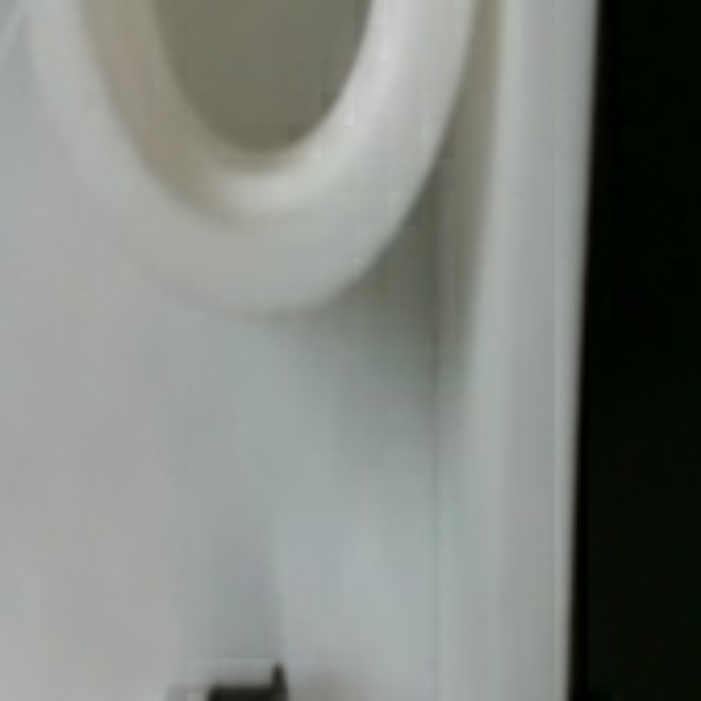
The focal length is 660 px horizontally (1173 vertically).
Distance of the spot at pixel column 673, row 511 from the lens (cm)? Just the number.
9.7

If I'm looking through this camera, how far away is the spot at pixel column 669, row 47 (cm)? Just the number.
8.8

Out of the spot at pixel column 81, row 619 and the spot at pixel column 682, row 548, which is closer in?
spot at pixel column 81, row 619

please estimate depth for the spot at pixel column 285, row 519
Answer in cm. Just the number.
7.8

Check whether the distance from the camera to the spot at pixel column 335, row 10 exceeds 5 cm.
yes

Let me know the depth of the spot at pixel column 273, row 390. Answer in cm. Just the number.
7.6

